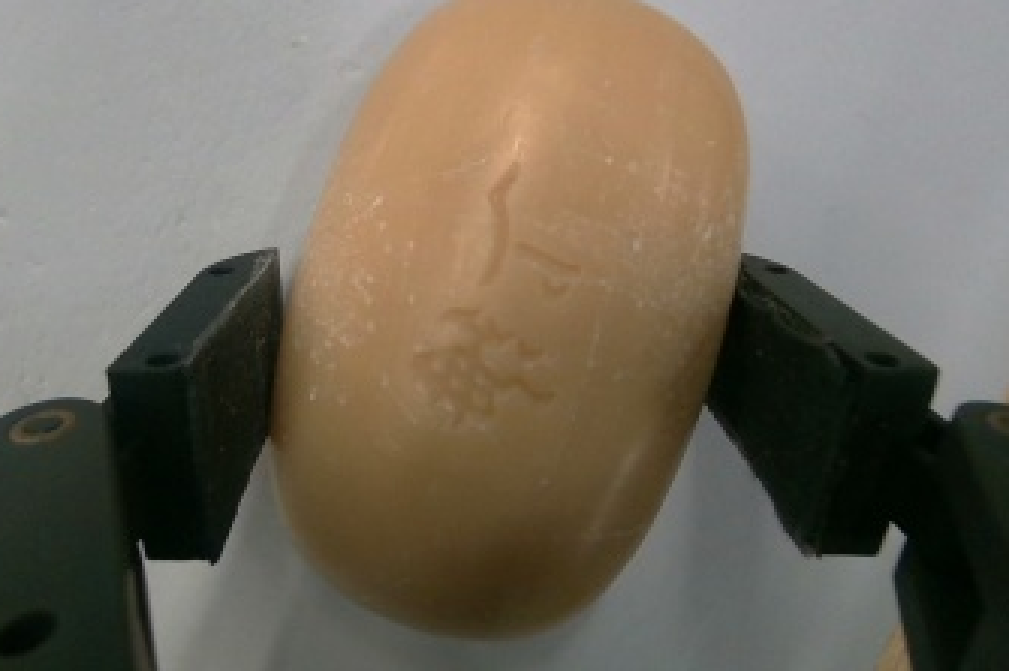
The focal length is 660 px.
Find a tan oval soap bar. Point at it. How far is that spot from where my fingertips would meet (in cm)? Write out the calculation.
Where the fingertips would meet: pixel (477, 282), depth ≈ 10.8 cm
Tan oval soap bar: pixel (516, 272), depth ≈ 7.6 cm
Forward = object depth - fingertip depth = 7.6 - 10.8 = -3.2 cm
Right of the fingertips ≈ 0.3 cm
Down from the fingertips ≈ 0.0 cm
Distance = sqrt(forward^2 + right^2 + down^2) = sqrt((-3.2)^2 + 0.3^2 + 0.0^2) = 3.2 cm
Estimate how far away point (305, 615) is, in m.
0.110
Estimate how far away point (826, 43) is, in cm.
10.8
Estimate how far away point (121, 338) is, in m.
0.109
